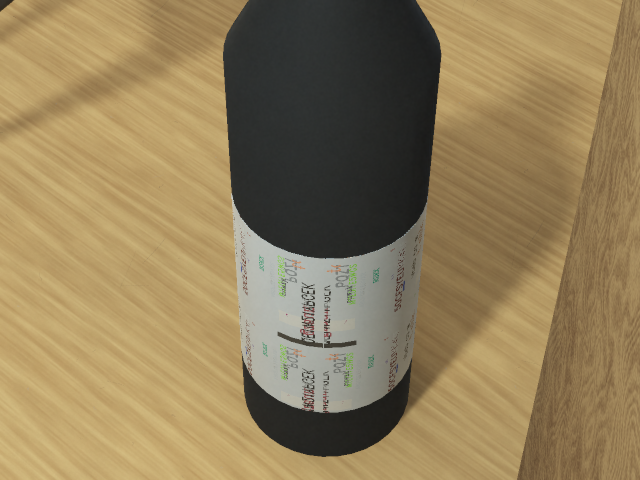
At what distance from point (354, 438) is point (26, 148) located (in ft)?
0.981

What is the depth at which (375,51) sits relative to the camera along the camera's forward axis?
500 mm

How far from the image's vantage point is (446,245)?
0.776 m

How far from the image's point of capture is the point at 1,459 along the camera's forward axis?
26.66 inches

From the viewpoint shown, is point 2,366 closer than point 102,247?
Yes

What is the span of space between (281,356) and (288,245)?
0.082 meters

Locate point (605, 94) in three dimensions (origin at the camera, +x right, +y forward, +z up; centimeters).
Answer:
(9.3, 43.0, 4.7)

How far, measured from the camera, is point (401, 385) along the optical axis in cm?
66.8

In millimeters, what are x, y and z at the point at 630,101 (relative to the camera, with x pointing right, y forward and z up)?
(89, 380, 40)

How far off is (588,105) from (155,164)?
0.920ft

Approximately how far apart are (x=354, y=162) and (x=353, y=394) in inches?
6.25

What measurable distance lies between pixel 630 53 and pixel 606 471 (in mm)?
120

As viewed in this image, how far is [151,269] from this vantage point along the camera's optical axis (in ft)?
2.501

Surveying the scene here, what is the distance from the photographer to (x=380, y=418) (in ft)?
2.197

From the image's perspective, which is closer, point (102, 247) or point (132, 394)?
point (132, 394)

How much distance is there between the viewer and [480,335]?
732 mm

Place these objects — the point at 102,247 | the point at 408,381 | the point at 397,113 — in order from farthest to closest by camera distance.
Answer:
the point at 102,247, the point at 408,381, the point at 397,113

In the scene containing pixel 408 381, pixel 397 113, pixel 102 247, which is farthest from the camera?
pixel 102 247

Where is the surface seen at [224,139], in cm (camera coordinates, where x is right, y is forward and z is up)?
(-6.0, 83.4, 6.3)

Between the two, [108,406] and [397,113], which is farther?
[108,406]

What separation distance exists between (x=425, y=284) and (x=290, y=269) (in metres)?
0.197

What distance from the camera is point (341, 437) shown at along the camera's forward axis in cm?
66.7

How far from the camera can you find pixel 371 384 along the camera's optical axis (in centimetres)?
64.1
